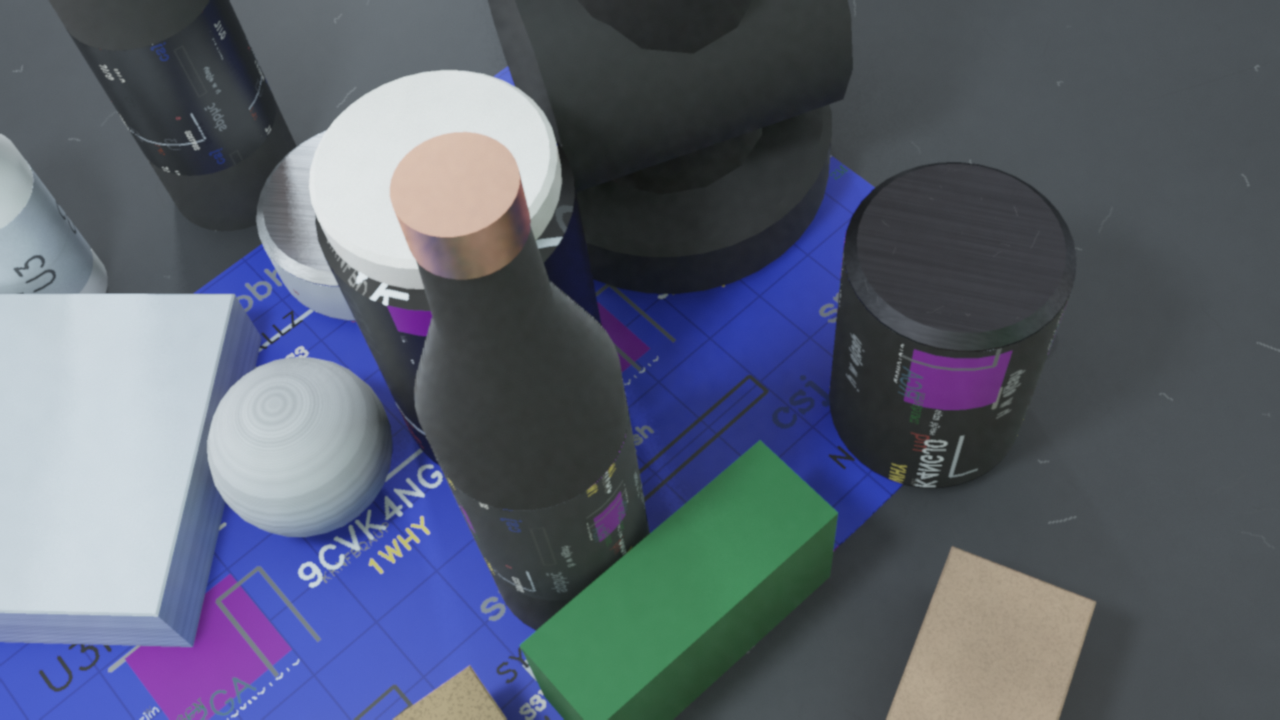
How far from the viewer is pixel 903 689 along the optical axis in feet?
1.414

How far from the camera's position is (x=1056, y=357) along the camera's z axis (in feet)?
1.751

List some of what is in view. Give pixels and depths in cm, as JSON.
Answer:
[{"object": "ball", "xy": [300, 446], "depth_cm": 46.6}, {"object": "can", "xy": [945, 320], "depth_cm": 41.7}]

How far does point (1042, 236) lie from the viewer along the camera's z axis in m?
0.430

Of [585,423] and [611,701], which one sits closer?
[585,423]

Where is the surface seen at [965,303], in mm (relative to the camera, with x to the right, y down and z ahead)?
(102, -18, 419)

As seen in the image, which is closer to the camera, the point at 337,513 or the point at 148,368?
the point at 337,513

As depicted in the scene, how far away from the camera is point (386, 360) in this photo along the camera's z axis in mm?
453

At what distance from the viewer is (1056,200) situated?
57.2 cm

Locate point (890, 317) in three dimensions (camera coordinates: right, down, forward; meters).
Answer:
(0.079, -0.013, 0.421)

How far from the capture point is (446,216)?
0.300 m

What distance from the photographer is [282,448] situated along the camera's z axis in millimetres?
466

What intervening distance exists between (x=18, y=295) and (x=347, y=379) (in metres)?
0.157

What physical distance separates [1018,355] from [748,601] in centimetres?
11.7

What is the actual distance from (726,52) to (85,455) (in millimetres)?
280

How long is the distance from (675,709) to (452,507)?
0.120m

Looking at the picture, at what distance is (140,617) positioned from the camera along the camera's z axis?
0.470 m

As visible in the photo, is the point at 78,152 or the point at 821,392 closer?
the point at 821,392
